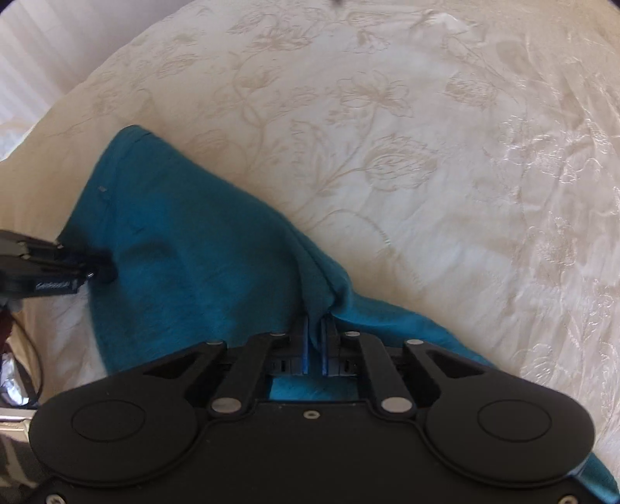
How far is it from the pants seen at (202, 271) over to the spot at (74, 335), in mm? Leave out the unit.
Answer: 184
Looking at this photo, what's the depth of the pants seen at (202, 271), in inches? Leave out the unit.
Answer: 6.9
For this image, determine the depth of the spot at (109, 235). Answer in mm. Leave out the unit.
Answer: 203
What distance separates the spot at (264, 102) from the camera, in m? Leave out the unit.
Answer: 0.257
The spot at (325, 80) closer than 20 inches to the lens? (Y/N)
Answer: Y
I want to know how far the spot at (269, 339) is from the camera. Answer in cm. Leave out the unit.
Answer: 9.5
